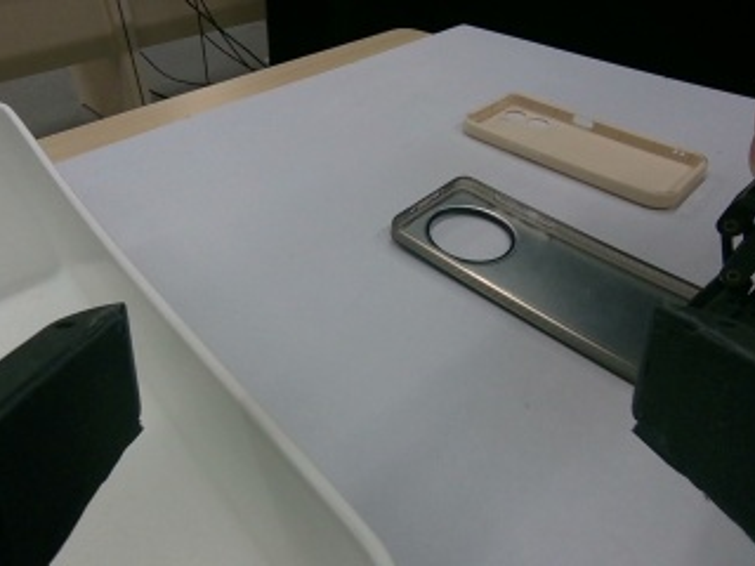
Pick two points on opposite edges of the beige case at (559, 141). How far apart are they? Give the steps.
Physical size ≈ 17.1 cm
Edge pixels: (473, 113), (695, 187)
Size in pixels = √((695 - 473)² + (187 - 113)²) = 234 px
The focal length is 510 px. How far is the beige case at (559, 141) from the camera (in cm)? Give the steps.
Depth = focal length × physical size / size in pixels = 510 × 17.1 / 234 = 37.3 cm
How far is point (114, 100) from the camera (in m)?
1.751
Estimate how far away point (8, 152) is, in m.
0.238
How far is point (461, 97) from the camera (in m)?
0.471
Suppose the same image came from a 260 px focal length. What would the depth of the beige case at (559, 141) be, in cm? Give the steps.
Depth = focal length × physical size / size in pixels = 260 × 17.1 / 234 = 19.0 cm
